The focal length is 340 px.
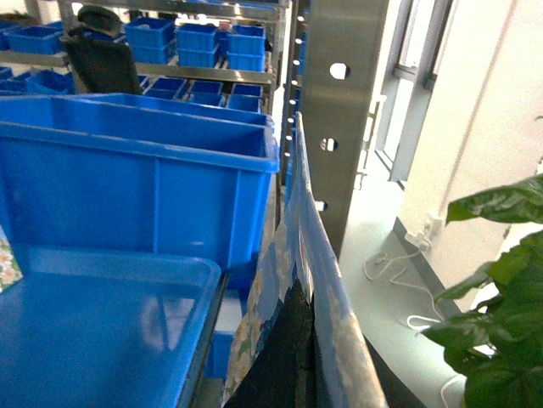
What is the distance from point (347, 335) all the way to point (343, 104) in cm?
19.7

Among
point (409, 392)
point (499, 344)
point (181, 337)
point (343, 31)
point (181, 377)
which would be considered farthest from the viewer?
point (499, 344)

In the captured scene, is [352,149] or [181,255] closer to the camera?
[352,149]

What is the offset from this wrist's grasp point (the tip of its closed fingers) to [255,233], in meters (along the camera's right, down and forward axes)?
(-0.039, 0.007, 0.359)

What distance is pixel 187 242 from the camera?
0.444 meters

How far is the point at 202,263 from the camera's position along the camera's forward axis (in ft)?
1.434

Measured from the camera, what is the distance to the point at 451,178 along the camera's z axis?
4.660 ft

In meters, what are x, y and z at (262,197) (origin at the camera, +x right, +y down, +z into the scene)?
(-0.020, -0.017, 0.441)

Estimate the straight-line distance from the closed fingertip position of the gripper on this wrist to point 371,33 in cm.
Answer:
18.5

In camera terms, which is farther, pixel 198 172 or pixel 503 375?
pixel 503 375

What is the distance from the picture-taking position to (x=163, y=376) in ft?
0.994

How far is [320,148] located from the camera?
249 millimetres

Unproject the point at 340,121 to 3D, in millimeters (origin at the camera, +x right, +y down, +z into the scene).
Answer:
(44, -63, 241)

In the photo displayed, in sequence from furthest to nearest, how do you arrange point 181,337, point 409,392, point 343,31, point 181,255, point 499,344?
point 499,344
point 181,255
point 181,337
point 343,31
point 409,392

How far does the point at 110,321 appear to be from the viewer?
0.361 meters

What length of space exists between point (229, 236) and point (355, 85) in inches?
10.82

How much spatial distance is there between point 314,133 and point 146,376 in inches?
10.13

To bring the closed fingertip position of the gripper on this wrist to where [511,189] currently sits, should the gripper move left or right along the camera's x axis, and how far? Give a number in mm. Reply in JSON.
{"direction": "right", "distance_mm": 549}

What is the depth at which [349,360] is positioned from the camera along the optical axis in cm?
6.7

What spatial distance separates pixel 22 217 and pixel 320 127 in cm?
38.9

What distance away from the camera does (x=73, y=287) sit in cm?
40.0

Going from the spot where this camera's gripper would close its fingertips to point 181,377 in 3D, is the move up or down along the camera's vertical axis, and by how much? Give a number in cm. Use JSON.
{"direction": "down", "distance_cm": 11.6}

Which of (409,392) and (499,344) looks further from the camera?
(499,344)

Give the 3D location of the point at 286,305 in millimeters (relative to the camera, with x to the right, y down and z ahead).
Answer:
(2, 23, 82)

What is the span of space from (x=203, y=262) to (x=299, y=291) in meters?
0.369

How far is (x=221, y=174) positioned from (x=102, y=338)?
0.708 feet

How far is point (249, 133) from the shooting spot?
0.729 meters
